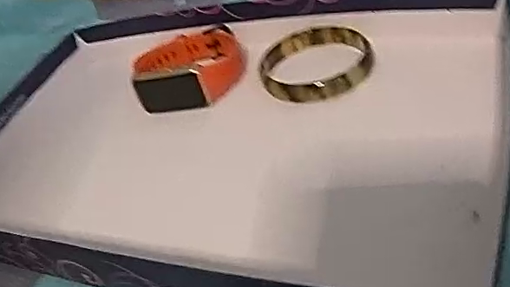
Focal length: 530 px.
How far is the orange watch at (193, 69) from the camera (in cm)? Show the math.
True size ≈ 6.4 cm
Edge pixels: (137, 96), (241, 48)
Size in pixels = √((241 − 137)² + (96 − 48)²) = 115 px
Distance = focal length × true size ÷ size in pixels = 530 × 6.4 ÷ 115 = 29.5 cm
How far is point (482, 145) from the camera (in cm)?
19.3
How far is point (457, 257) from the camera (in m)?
0.166
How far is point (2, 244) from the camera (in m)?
0.238
